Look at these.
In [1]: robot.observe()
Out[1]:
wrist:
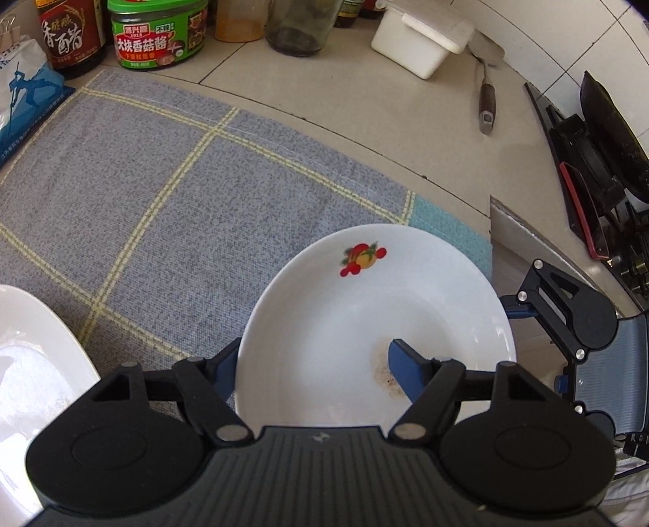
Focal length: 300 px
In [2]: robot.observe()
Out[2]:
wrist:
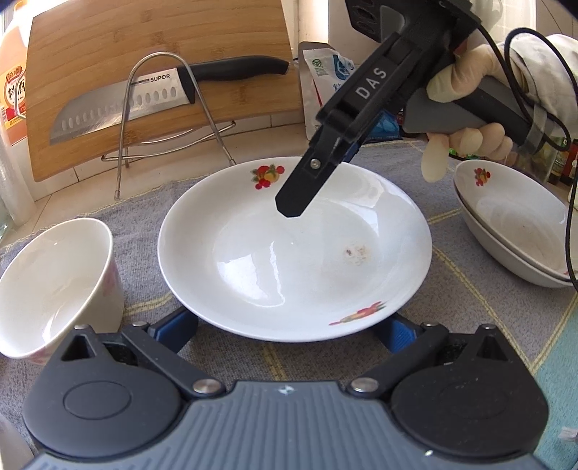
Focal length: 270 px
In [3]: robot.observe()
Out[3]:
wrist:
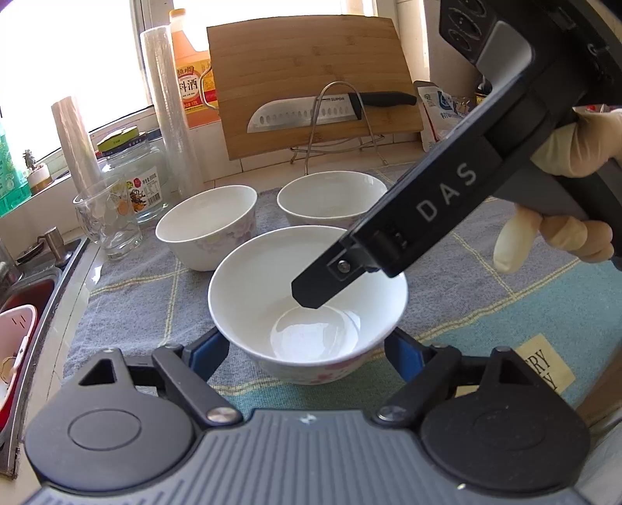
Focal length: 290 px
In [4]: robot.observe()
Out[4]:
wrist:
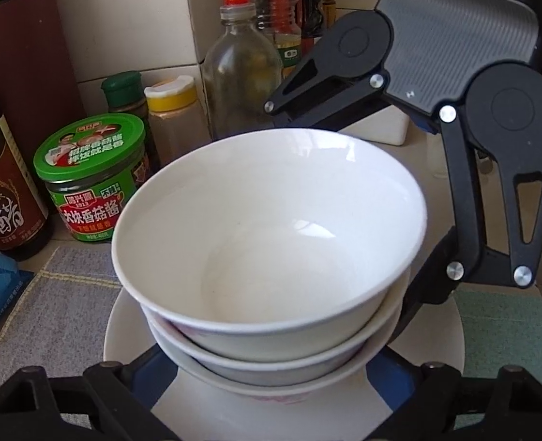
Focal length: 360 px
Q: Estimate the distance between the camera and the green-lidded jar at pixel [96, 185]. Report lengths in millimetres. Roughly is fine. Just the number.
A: 261
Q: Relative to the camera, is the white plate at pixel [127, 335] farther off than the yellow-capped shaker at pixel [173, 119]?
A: no
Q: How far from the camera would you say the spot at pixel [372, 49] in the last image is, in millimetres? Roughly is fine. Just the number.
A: 157
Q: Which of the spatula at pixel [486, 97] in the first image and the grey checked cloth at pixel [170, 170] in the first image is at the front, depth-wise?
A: grey checked cloth
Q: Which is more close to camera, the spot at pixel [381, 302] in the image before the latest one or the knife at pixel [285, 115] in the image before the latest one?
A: spot at pixel [381, 302] in the image before the latest one
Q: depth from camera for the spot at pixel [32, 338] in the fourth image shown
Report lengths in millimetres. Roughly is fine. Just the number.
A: 218
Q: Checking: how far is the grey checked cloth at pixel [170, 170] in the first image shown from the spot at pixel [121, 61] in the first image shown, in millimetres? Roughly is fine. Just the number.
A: 163
